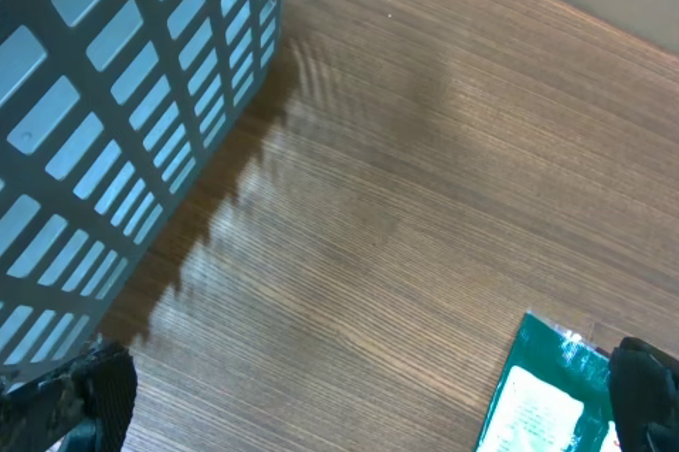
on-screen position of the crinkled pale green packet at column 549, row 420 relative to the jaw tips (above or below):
below
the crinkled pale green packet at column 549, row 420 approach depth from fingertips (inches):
5.5
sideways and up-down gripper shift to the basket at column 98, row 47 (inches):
3.7 left; 2.0 up
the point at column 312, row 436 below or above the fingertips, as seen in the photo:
below
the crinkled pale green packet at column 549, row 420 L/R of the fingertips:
right
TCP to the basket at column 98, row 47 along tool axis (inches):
3.7
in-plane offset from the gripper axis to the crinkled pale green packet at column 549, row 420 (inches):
4.6 right; 7.5 down
